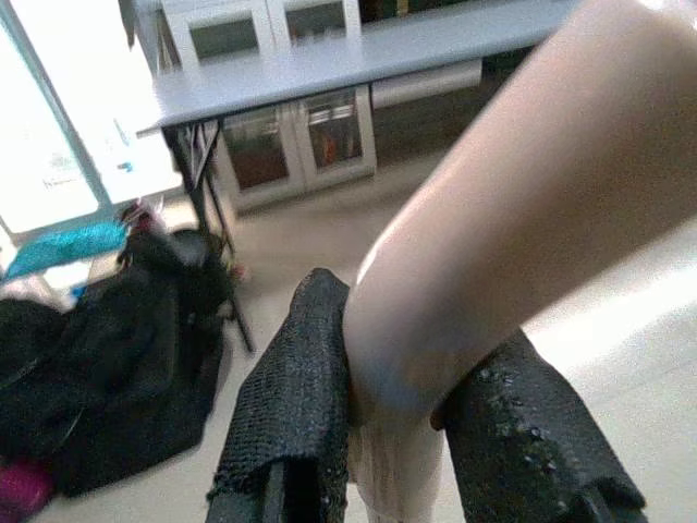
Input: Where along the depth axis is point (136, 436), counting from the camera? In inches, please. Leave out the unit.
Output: 36.7
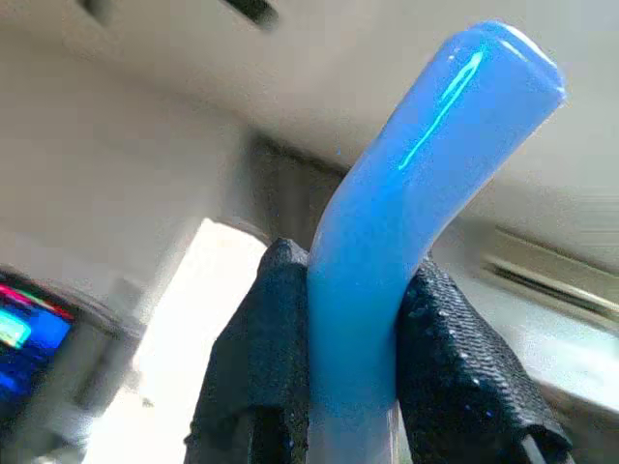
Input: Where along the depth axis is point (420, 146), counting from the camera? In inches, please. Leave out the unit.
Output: 2.7
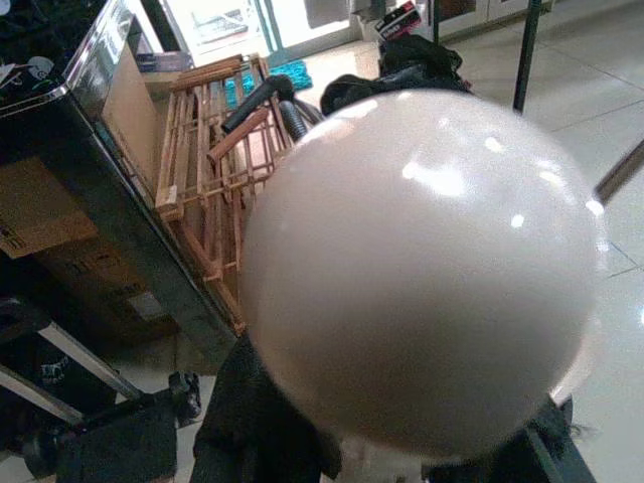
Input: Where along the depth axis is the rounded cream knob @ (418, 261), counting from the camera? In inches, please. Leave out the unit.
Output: 1.9
